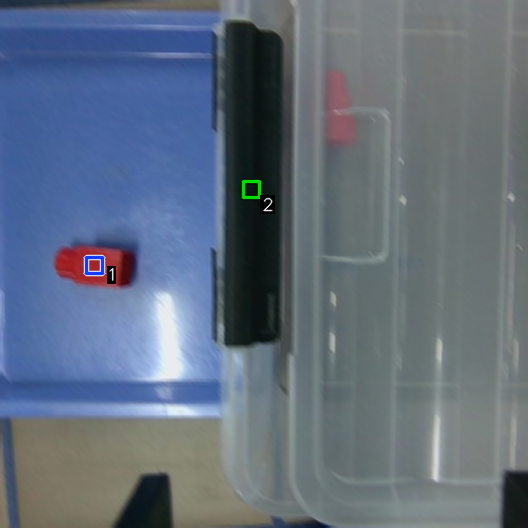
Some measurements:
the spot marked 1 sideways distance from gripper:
18.2cm left.
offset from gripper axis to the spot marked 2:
3.9cm left, then 9.5cm up.
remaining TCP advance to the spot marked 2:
15.5cm.
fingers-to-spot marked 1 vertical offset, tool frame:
4.2cm up.
